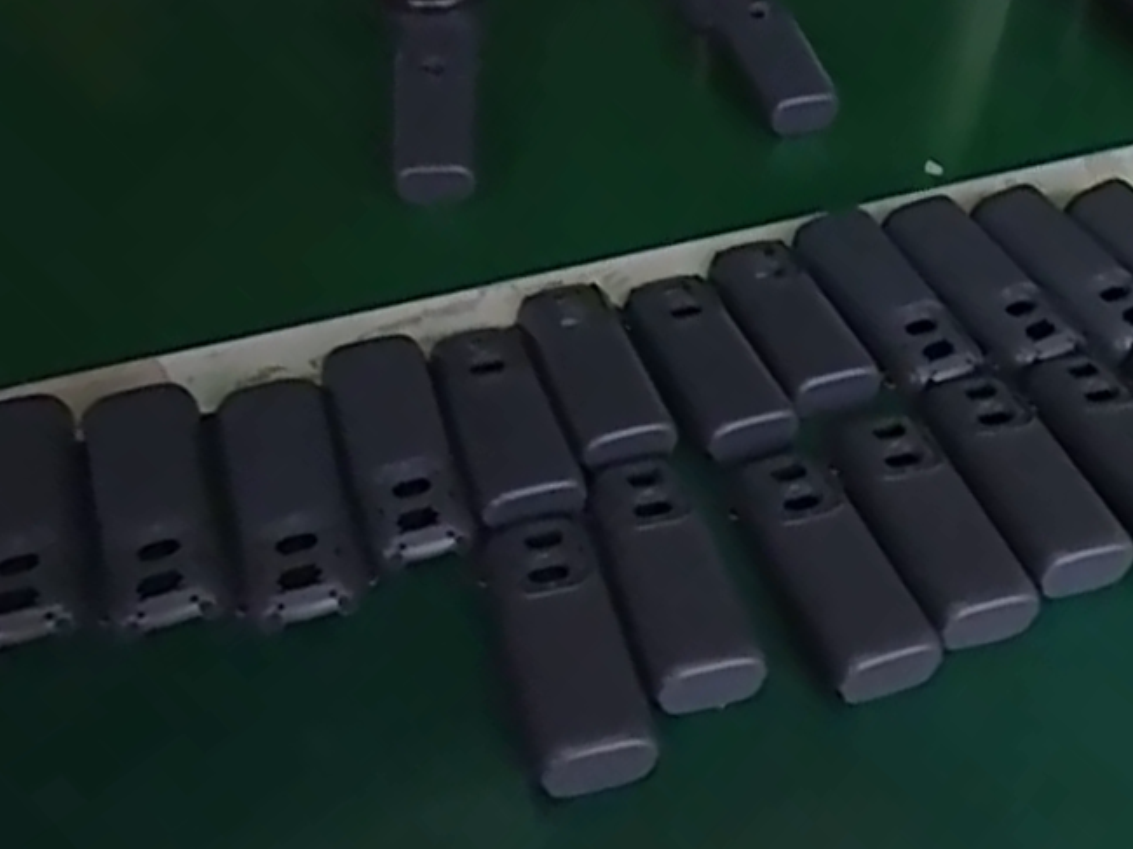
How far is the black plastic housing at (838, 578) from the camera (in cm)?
46.0
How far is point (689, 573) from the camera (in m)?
0.442
